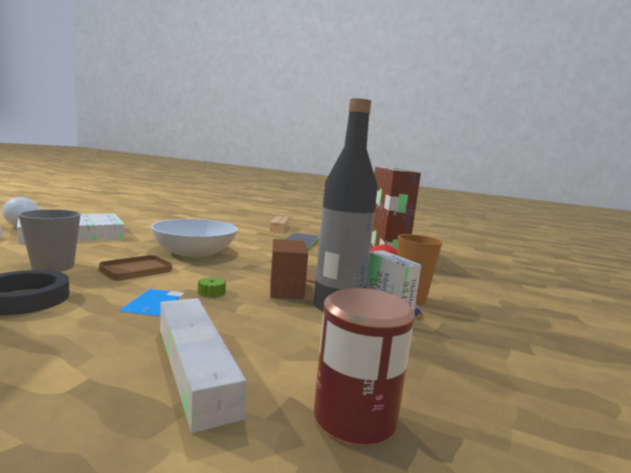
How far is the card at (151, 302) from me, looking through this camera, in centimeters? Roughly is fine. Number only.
55
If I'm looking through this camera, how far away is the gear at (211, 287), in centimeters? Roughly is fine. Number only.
58
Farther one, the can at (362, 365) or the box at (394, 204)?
box
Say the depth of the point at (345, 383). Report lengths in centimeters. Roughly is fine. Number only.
30
